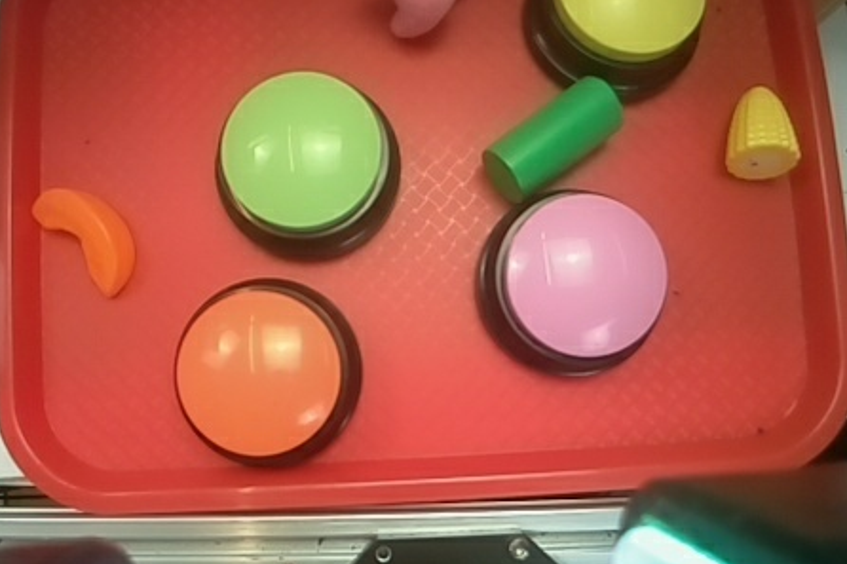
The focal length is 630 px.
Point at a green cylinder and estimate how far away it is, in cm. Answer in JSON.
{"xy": [557, 139], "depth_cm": 28.0}
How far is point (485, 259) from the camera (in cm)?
29.1
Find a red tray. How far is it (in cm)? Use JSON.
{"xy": [806, 270], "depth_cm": 30.2}
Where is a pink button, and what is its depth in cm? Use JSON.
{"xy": [582, 280], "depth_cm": 27.4}
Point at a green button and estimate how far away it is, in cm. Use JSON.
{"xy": [306, 156], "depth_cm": 27.5}
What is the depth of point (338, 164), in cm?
27.6
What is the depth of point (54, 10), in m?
0.311
